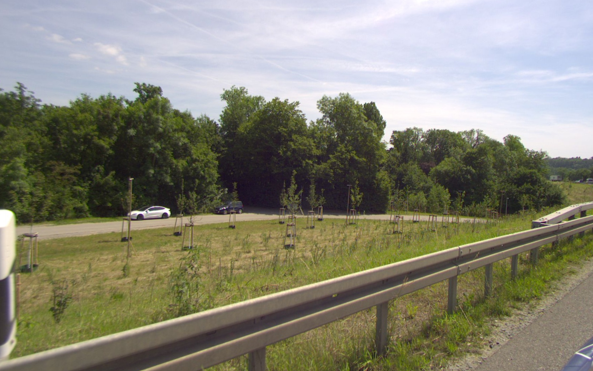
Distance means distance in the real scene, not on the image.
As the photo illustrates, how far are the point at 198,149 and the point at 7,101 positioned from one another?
2171 centimetres

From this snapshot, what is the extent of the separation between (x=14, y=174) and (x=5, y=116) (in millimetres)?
17000

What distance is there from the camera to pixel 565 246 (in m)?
7.59

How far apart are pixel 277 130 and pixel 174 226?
2260cm

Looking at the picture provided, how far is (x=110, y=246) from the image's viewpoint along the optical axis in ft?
89.8

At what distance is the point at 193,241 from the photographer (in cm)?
2700

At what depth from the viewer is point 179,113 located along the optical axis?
48801 millimetres

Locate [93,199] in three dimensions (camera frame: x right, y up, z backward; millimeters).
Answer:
(-21991, -1416, -38673)

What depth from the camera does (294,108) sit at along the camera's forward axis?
5640 centimetres

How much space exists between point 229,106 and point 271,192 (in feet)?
53.7

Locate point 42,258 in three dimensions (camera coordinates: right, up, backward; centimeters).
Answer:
(-1472, -404, -2077)

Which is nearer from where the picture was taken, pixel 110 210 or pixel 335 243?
pixel 335 243

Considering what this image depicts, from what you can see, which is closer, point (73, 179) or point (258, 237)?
point (258, 237)

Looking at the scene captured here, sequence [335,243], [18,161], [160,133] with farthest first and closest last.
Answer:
[160,133]
[18,161]
[335,243]

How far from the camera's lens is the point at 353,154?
56534 millimetres

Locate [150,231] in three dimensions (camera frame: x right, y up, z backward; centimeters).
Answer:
(-1356, -414, -3313)

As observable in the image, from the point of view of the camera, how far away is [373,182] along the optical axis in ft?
193

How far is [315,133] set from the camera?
191 feet

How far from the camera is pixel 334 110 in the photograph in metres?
65.1

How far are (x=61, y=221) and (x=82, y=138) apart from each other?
28.5 ft

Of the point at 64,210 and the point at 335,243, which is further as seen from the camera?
the point at 64,210

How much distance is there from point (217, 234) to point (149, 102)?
1886 centimetres

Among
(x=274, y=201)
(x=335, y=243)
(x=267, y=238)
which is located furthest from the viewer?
(x=274, y=201)
